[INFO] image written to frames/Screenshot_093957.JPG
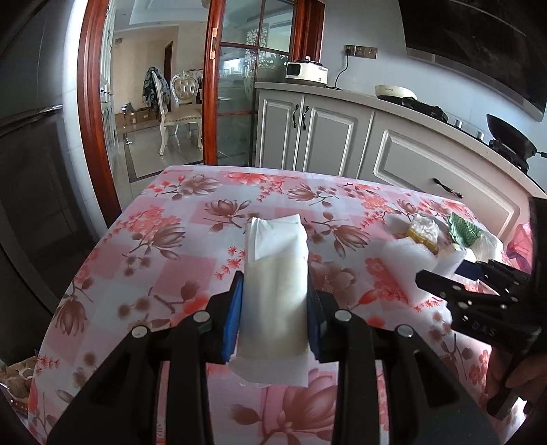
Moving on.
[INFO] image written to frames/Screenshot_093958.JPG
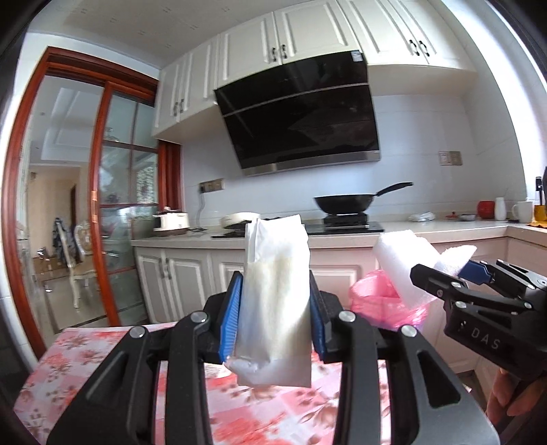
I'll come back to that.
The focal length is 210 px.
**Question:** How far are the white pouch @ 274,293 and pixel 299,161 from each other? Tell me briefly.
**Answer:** distance from the white pouch @ 274,293 to pixel 299,161 is roughly 1.222 m

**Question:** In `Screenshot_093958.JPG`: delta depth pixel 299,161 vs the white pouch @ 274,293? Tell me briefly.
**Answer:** Taking the white pouch @ 274,293 as the reference, pixel 299,161 is farther away by 1.136 m.

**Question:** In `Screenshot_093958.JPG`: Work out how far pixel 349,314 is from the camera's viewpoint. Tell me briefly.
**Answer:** Looking through the camera, pixel 349,314 is about 0.076 m away.

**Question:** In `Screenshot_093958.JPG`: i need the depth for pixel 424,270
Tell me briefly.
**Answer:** Looking through the camera, pixel 424,270 is about 0.132 m away.

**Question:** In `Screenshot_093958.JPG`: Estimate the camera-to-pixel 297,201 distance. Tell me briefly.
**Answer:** In camera coordinates, pixel 297,201 has a depth of 1.368 m.

